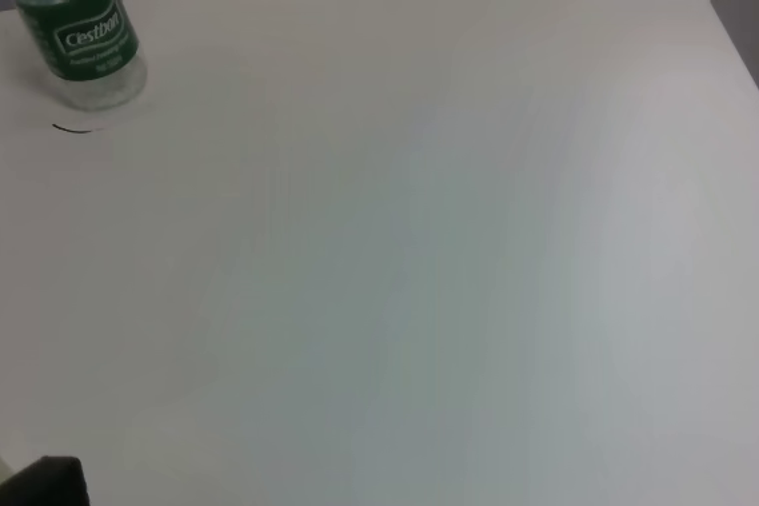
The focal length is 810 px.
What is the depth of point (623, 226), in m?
0.45
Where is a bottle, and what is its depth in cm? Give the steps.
Location: (86, 39)
Edge pixels: (47, 62), (131, 24)
Size in the image = √((131 − 47)² + (62 − 24)²) = 92 px
True size ≈ 5.1 cm
Depth = focal length × true size / size in the image = 810 × 5.1 / 92 = 44.9 cm
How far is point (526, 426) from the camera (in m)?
0.37
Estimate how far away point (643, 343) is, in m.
0.40
